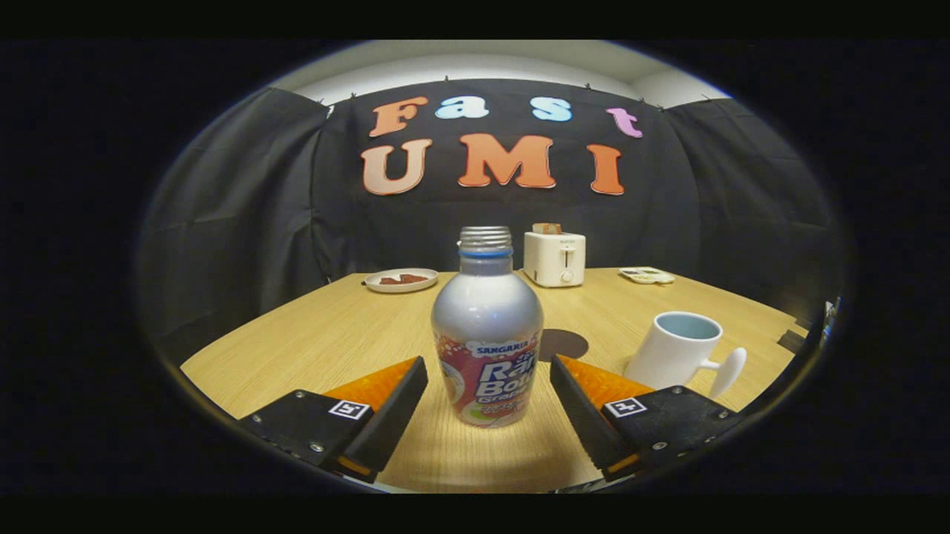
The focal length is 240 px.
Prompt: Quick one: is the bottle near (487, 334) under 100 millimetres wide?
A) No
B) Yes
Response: B

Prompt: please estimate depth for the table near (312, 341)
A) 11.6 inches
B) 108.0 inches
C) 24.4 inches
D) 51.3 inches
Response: A

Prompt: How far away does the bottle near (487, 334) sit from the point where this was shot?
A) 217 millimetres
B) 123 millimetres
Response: B

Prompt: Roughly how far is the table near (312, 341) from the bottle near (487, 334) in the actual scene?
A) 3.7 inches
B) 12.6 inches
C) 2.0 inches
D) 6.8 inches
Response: B

